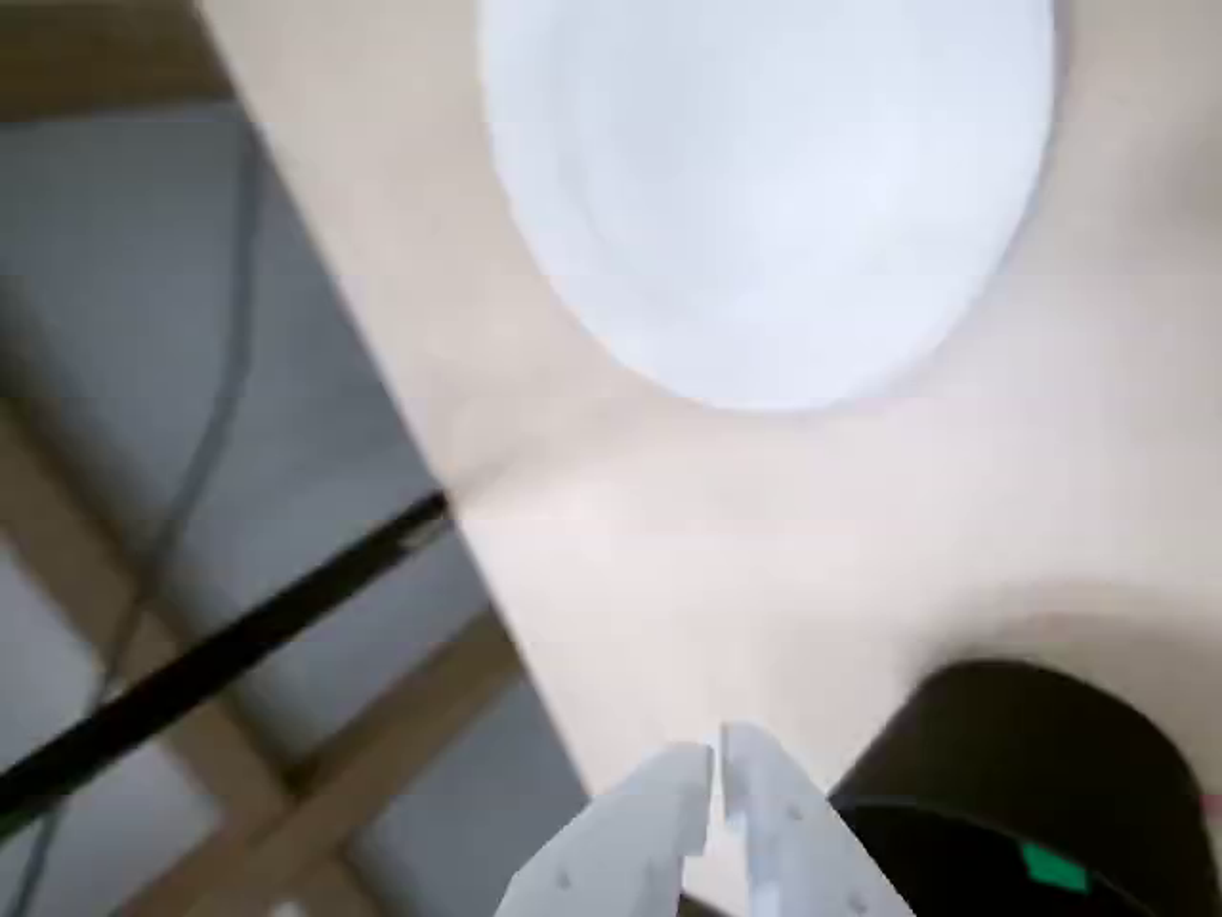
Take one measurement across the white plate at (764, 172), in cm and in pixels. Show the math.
True span: about 16.1 cm
Opposite edges: (510, 206), (1028, 206)
Apparent span = 1028 - 510 = 518 px
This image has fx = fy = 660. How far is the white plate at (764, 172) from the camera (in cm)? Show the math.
Depth = focal length * true span / apparent span = 660 * 16.1 / 518 = 20.5 cm
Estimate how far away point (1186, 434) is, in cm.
17.3
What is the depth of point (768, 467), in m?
0.252
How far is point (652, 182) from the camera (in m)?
0.216
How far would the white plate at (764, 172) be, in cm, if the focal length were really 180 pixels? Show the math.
Depth = focal length * true span / apparent span = 180 * 16.1 / 518 = 5.6 cm
